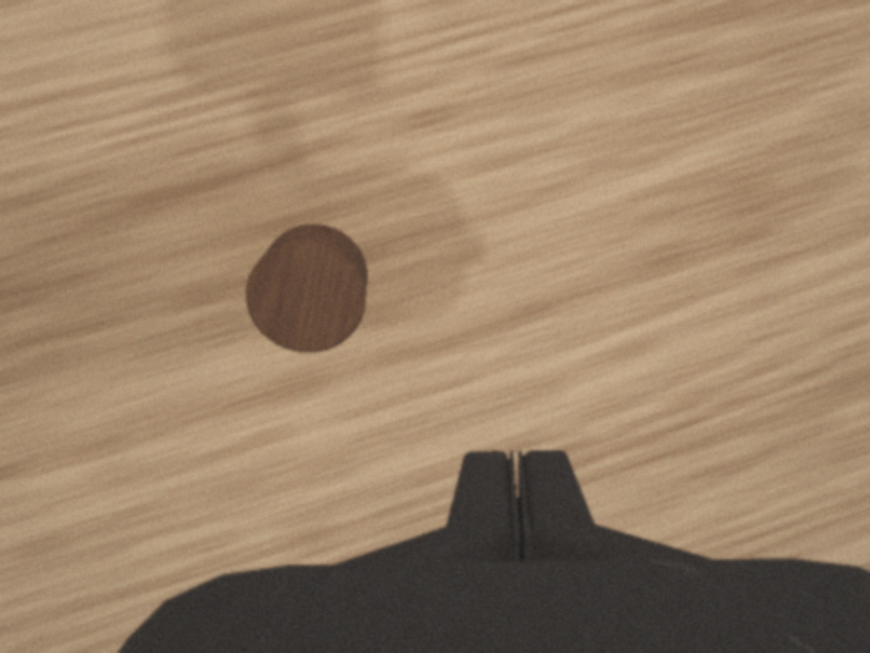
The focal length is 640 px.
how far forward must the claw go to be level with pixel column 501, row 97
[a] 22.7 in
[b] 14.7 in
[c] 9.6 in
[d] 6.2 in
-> d
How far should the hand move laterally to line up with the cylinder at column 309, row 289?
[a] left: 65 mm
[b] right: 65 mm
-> a
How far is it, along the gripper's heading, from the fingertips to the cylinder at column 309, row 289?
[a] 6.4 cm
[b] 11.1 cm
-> b
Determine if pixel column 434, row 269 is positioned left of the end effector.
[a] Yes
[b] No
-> a
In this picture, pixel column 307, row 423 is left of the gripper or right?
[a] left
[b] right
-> a
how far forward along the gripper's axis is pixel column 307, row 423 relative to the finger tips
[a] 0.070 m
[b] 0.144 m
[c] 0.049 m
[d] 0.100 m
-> b
